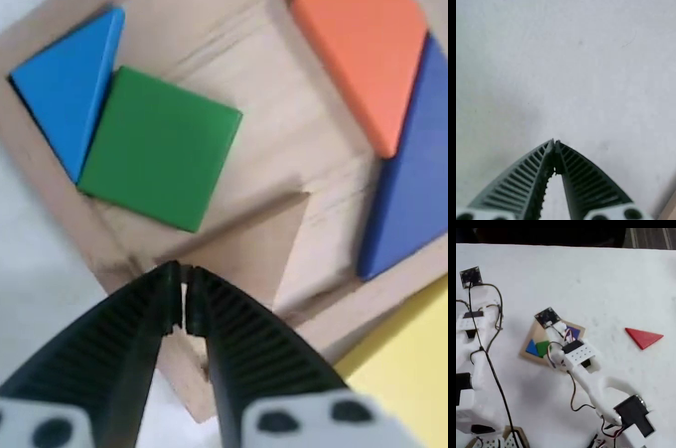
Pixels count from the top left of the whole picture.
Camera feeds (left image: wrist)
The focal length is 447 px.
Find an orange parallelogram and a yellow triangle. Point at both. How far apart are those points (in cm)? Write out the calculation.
Orange parallelogram: at (362, 55), depth ≈ 12.0 cm
Yellow triangle: at (416, 370), depth ≈ 13.4 cm
Offset in the image plane ≈ 9.1 cm
Depth offset = 13.4 - 12.0 = 1.4 cm
Straight-line distance = sqrt(offset in the image plane^2 + depth offset^2) = sqrt(9.1^2 + 1.4^2) = 9.2 cm
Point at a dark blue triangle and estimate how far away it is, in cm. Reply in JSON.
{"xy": [441, 170], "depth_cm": 12.5}
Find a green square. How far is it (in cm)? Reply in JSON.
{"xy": [160, 147], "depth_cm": 12.1}
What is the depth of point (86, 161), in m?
0.12
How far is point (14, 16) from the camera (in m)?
0.13
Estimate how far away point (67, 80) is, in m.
0.12
